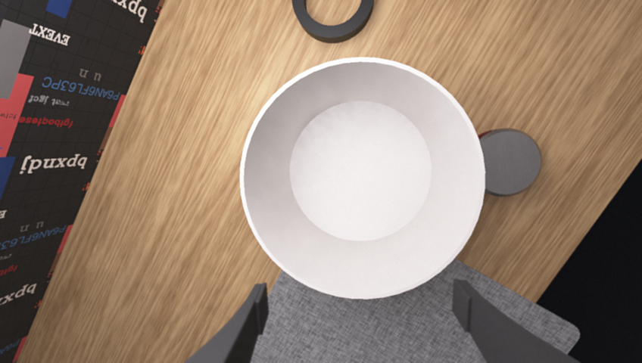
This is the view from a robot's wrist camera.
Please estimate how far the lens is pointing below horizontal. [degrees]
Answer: 80
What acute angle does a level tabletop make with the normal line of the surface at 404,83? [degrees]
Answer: 9
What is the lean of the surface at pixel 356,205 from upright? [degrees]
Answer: 90
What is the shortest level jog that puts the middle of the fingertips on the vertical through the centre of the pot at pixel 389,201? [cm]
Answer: 3
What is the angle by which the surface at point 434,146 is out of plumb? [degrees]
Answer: 10
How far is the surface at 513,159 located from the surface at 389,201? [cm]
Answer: 16
